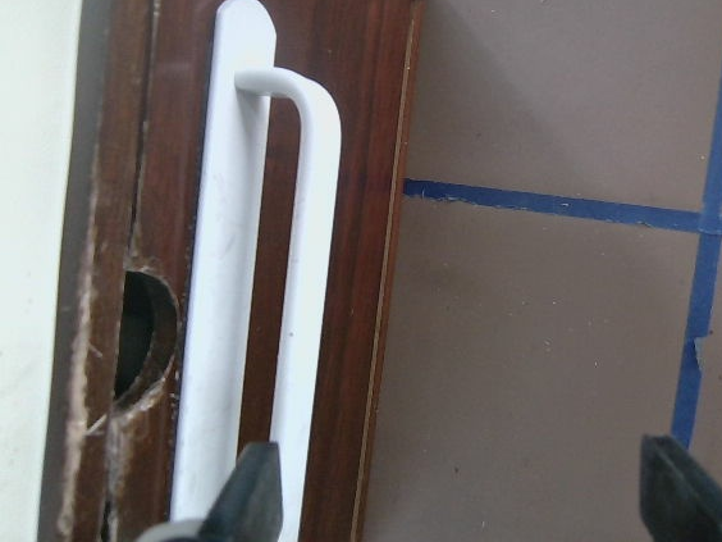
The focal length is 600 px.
1. to point at the white bar handle near [246, 35] how must the gripper move in left right and up down
Give it in meters. Tell me briefly.
Approximately 0.062 m left and 0.116 m up.
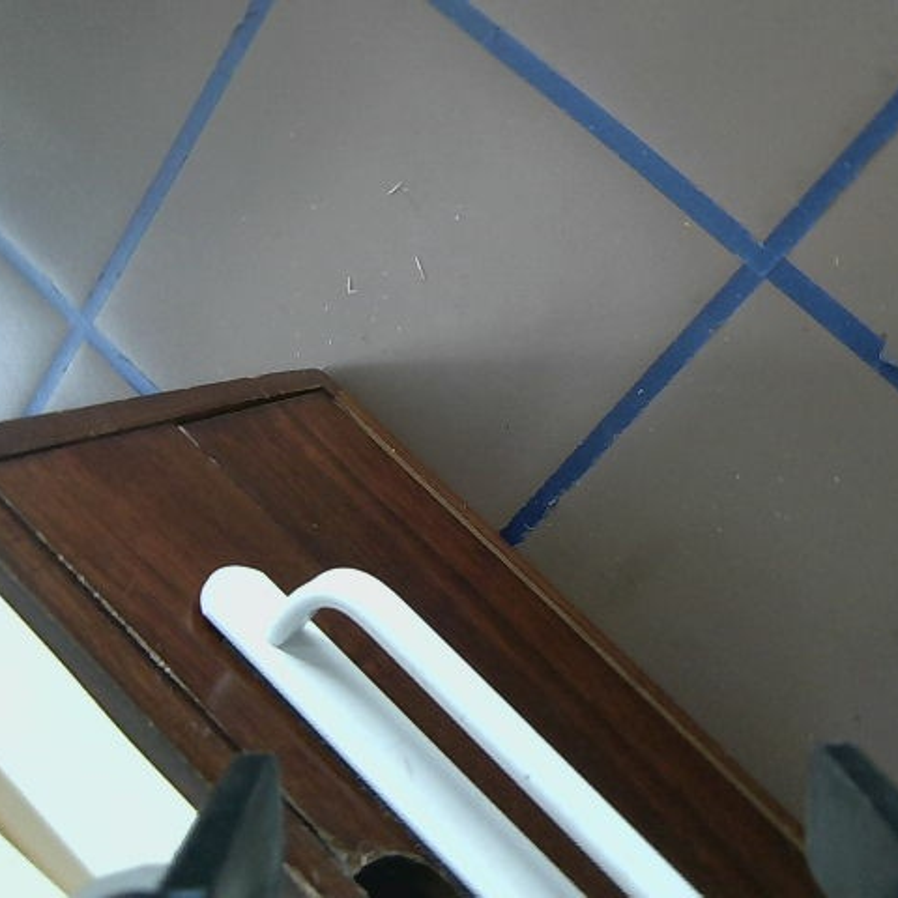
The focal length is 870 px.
2. to point at the white bar handle near [588, 818] how must the gripper move in left right and up down
Give it in meters. Tell me briefly.
Approximately 0.016 m right and 0.038 m down.
